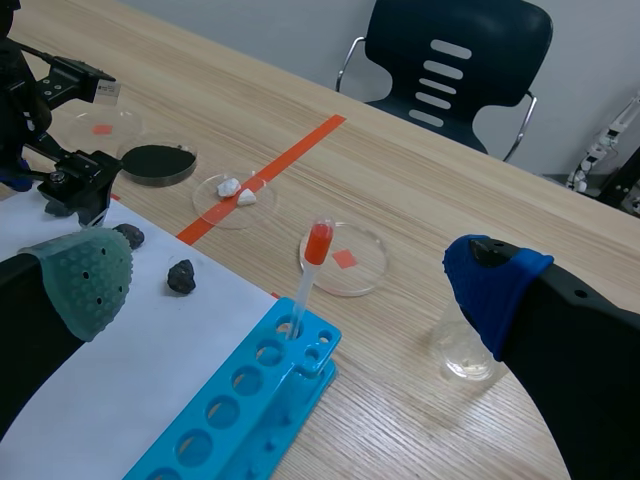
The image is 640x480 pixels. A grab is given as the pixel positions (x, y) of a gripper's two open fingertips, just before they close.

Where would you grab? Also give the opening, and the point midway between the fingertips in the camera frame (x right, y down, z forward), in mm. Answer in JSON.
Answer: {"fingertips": [[206, 197], [250, 186]], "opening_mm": 50, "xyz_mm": [-108, -51, 435]}

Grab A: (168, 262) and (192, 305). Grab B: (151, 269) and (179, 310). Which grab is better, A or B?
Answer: A

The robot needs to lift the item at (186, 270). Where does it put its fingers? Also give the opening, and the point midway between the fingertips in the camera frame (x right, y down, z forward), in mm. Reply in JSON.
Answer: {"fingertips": [[156, 286], [207, 274]], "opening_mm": 44, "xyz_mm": [-128, 38, 348]}

